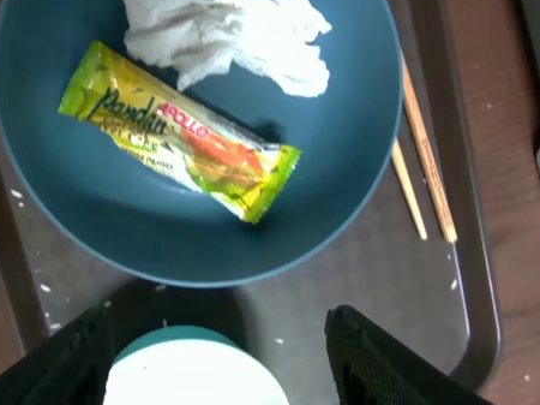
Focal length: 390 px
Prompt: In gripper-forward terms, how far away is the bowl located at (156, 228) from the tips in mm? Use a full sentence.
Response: In the gripper's forward direction, the gap from the tips to the bowl located at (156, 228) measures 118 millimeters.

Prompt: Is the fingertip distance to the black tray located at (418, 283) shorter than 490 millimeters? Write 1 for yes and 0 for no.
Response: 1

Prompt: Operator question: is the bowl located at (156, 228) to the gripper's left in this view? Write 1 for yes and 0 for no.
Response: 1

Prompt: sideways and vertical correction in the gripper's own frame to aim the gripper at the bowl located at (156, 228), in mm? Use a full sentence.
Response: The in-plane displacement from the gripper axis to the bowl located at (156, 228) amounts to 33 millimeters left and 45 millimeters down.

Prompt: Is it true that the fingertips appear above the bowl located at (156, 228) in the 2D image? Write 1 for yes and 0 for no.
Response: 0.

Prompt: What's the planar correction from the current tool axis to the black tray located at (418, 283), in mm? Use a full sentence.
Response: In the gripper frame, pointing the fingers straight at the black tray located at (418, 283) calls for a shift of 139 millimeters right and 102 millimeters down.

